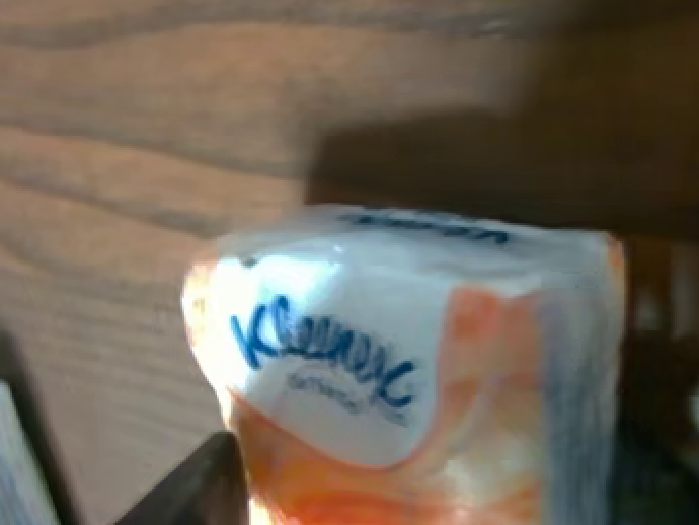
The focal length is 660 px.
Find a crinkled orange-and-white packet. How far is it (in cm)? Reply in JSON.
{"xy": [404, 331], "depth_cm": 6.9}
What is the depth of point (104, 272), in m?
0.143
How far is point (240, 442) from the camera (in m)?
0.084
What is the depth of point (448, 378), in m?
0.068
